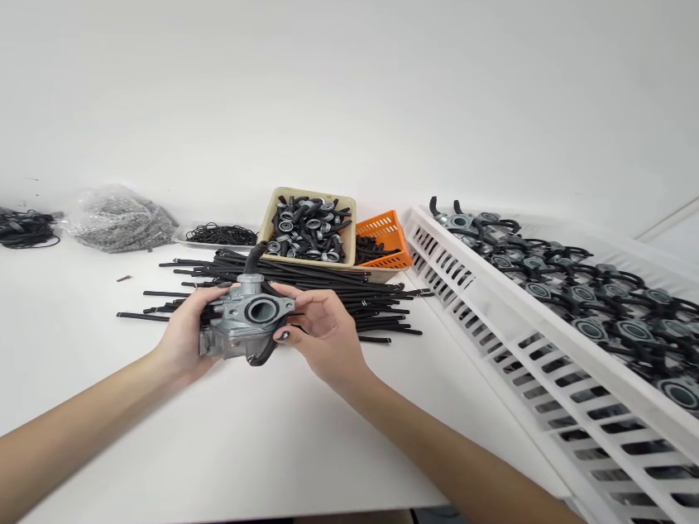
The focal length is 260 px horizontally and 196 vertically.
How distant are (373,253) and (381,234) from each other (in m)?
0.07

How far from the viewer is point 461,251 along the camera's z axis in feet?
1.33

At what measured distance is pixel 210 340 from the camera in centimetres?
20.9

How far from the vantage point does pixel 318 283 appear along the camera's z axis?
1.224 ft

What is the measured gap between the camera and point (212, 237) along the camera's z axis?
44.6 centimetres

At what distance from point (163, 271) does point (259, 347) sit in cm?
27.4

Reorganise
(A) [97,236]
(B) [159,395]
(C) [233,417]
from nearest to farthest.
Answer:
(B) [159,395], (C) [233,417], (A) [97,236]

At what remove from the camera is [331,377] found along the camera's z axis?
226 mm

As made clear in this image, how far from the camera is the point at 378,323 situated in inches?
15.41

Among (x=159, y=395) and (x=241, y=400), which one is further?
(x=241, y=400)

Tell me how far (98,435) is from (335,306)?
8.50 inches

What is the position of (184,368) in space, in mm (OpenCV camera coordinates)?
(-132, 114, 192)

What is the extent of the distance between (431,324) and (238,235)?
1.246ft

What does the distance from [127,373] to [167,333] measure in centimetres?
4.6

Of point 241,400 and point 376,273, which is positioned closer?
point 241,400

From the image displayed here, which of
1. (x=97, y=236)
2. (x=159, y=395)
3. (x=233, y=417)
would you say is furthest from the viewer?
(x=97, y=236)

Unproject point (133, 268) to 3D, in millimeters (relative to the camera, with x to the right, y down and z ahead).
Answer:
(-334, 14, 350)

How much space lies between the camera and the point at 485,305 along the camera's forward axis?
1.250ft

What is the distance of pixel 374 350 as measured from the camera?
348mm

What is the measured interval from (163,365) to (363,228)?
43.3 centimetres

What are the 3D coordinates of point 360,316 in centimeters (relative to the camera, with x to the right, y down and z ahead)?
(1.3, 10.3, 38.8)

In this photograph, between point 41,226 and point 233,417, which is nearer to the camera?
point 233,417

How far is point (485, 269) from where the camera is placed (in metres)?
0.37
